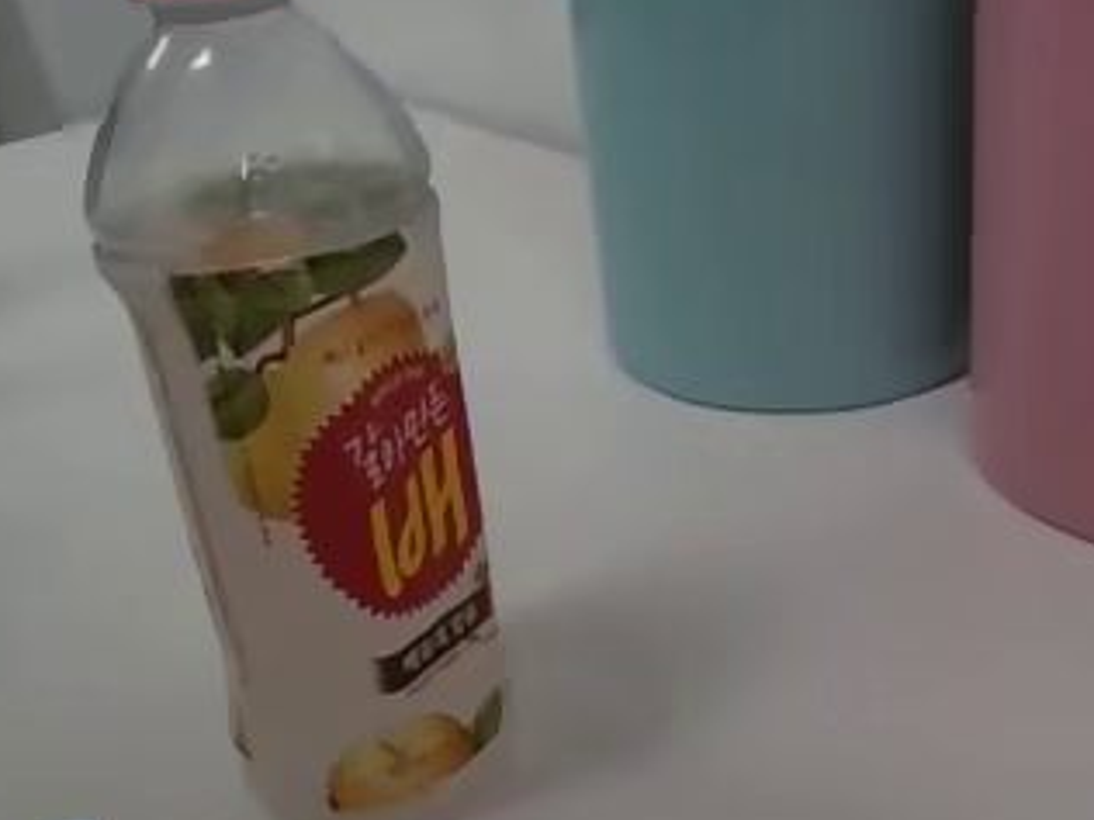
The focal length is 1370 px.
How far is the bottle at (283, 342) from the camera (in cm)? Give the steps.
Actual span: about 6.0 cm
Endpoints: (147, 368), (447, 312)
Span in pixels = sqrt((447 - 147)^2 + (368 - 312)^2) = 305 px
Depth = focal length * actual span / span in pixels = 1370 * 6.0 / 305 = 27.0 cm
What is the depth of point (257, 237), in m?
0.248
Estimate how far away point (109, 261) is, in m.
0.258
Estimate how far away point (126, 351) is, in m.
0.592
